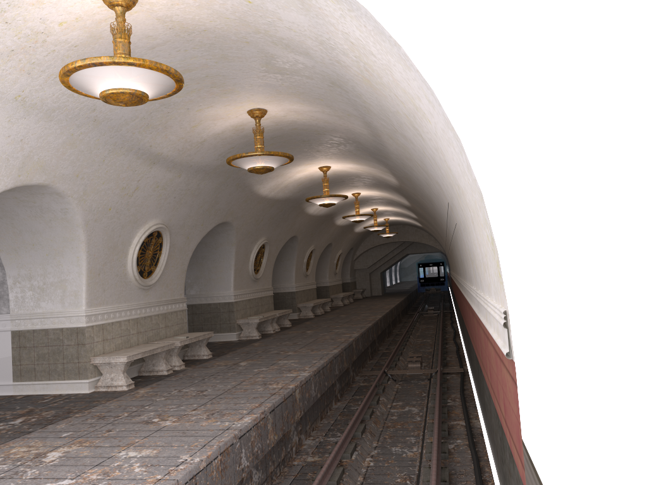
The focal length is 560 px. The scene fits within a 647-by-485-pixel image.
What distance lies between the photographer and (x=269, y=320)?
50.4 feet

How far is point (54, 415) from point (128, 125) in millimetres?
3768

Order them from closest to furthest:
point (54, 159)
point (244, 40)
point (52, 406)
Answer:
point (244, 40), point (54, 159), point (52, 406)

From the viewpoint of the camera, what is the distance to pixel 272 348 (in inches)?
469

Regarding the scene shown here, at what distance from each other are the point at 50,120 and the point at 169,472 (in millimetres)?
4108

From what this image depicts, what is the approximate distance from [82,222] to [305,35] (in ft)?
15.5

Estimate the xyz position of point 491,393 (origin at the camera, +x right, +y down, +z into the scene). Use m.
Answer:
(1.49, 1.34, 4.96)

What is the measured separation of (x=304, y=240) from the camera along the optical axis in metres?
20.1

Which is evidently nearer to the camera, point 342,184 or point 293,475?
point 293,475

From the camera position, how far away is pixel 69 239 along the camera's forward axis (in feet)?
26.8

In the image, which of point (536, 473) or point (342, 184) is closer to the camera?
point (536, 473)

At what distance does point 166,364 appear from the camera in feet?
31.3

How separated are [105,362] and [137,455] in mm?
3623

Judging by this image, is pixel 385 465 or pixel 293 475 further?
pixel 385 465

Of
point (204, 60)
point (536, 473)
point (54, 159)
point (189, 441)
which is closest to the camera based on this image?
point (536, 473)

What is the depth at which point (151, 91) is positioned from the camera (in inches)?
188

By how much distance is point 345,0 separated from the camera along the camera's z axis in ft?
11.1

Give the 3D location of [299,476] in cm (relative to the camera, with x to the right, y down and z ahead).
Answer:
(-31, 296, 707)

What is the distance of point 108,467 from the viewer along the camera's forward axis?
15.5ft

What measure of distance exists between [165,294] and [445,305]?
89.7 feet

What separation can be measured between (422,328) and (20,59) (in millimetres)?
21370

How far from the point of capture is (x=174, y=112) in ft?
25.1

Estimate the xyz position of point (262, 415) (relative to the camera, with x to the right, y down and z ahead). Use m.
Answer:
(-0.69, 1.95, 6.31)
